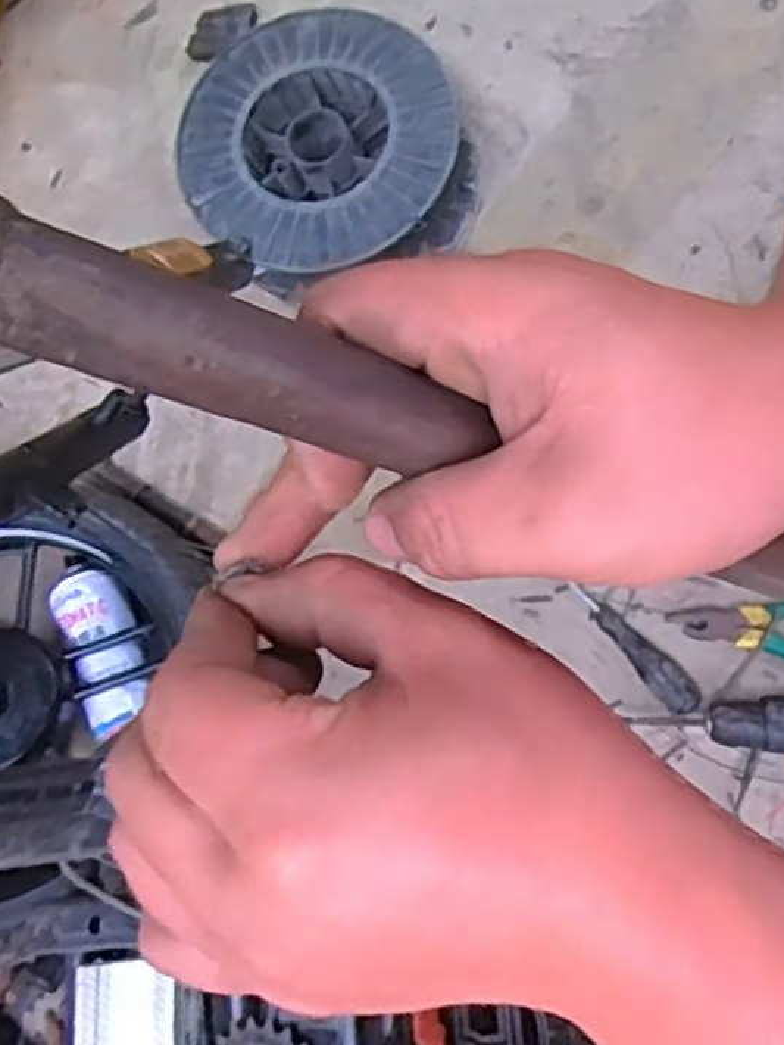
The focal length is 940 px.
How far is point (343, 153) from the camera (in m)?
0.864
